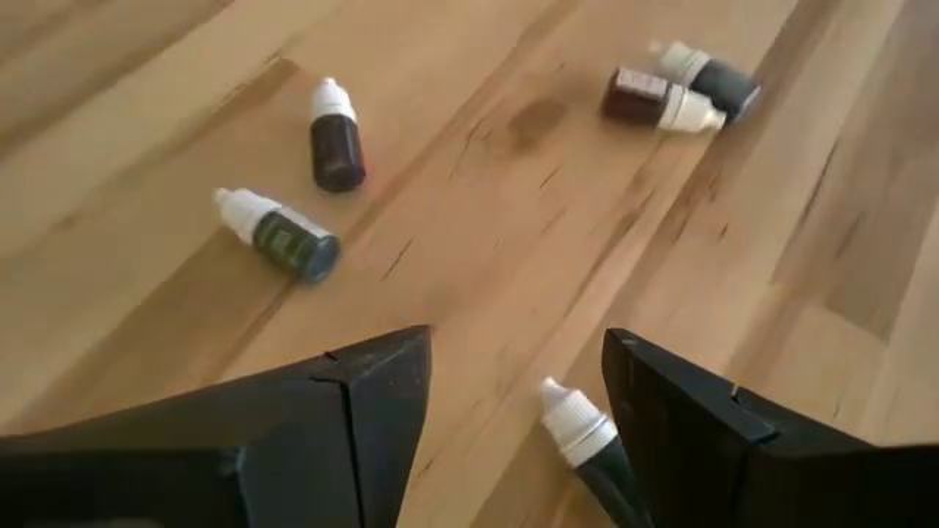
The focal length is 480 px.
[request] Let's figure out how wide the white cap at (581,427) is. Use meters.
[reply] 0.015
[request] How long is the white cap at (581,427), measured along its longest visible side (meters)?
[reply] 0.028
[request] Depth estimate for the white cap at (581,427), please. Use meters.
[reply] 0.142
